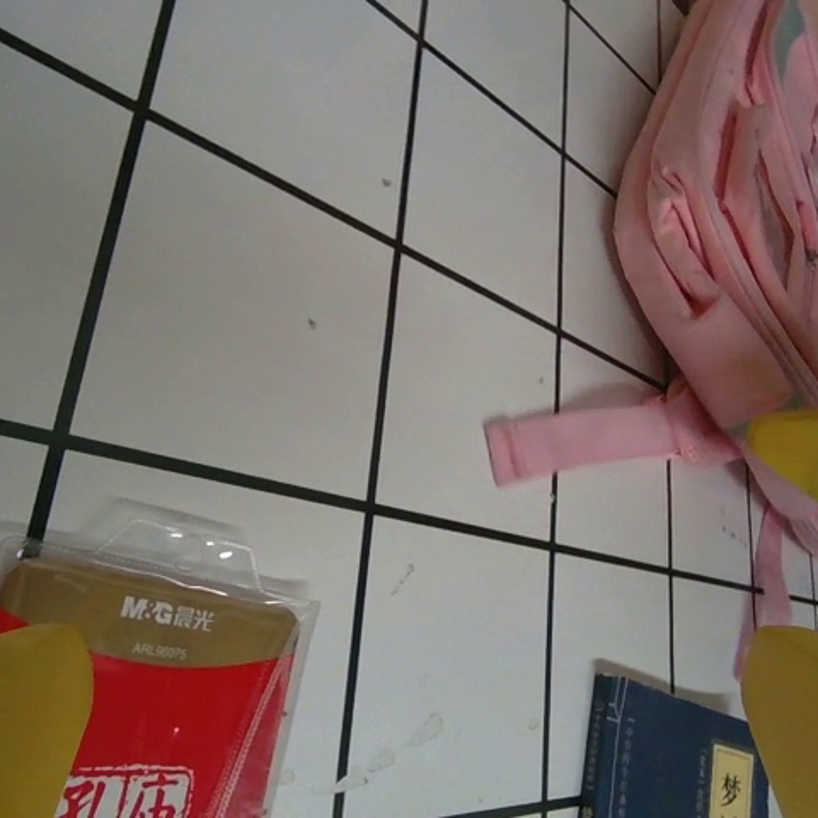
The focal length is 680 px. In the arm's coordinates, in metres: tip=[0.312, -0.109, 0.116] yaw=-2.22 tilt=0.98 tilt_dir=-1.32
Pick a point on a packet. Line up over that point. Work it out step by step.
Packet: pixel (152, 699)
Where the gripper would land: (136, 624)
Gap right in the image ≈ 0.005 m
Gap up in the image ≈ -0.019 m
Image right, in the arm's axes = (cos(yaw), sin(yaw)) = (cos(-2.22), sin(-2.22)) = (-0.605, -0.797)
Image up, in the arm's axes = (-sin(yaw), cos(yaw)) = (0.797, -0.605)
Move = gap right * image right + gap up * image up = 0.005 * (-0.605, -0.797) + (-0.019) * (0.797, -0.605) = (-0.018, 0.008) m
Target = tip + move = (0.312, -0.109) + (-0.018, 0.008) = (0.294, -0.101) m
Length of the move = sqrt((-0.018)^2 + 0.008^2) = 0.01970 m
Lined up before the move (within 0.02 m)? 0.01970 < 0.02, so yes
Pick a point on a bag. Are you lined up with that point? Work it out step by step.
Bag: pixel (748, 239)
Where the gripper would land: (136, 624)
Gap right in the image ≈ 0.283 m
Gap up in the image ≈ 0.186 m
Image right, in the arm's axes = (cos(yaw), sin(yaw)) = (cos(-2.22), sin(-2.22)) = (-0.605, -0.797)
Image up, in the arm's axes = (-sin(yaw), cos(yaw)) = (0.797, -0.605)
Move = gap right * image right + gap up * image up = 0.283 * (-0.605, -0.797) + 0.186 * (0.797, -0.605) = (-0.023, -0.338) m
Target = tip + move = (0.312, -0.109) + (-0.023, -0.338) = (0.289, -0.447) m
Length of the move = sqrt((-0.023)^2 + (-0.338)^2) = 0.339 m
Lined up (within 0.02 m)? 0.339 >= 0.02, so no
